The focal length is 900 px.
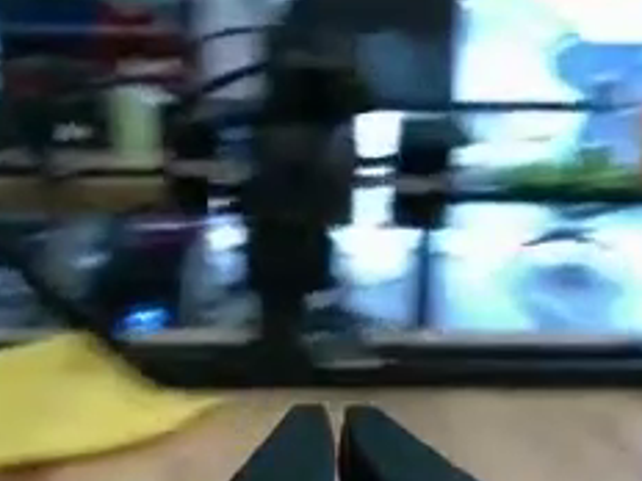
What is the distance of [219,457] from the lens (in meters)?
0.618

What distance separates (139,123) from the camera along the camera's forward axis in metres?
2.633

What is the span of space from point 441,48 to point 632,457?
3339mm

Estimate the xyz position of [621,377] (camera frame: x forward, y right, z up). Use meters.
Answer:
(0.804, 0.265, -0.122)

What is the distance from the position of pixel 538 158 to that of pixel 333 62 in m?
2.094

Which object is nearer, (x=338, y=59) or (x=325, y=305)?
(x=338, y=59)

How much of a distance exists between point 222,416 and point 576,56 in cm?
359.3

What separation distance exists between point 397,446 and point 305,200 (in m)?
0.502

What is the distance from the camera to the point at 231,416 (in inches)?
27.42

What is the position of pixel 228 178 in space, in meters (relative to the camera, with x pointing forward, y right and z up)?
(0.605, -0.063, 0.041)

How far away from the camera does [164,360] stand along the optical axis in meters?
0.755

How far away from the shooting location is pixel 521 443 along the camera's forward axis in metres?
0.663

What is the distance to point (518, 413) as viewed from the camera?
2.386 feet

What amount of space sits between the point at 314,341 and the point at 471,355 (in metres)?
0.146

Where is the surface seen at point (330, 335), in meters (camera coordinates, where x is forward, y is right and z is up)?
(0.818, 0.008, -0.087)

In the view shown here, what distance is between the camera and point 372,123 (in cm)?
61.6

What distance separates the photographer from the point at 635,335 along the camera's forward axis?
895mm

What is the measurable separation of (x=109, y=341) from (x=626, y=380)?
453mm

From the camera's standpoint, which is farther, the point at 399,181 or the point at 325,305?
the point at 325,305

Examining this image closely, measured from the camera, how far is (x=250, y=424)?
2.247 feet
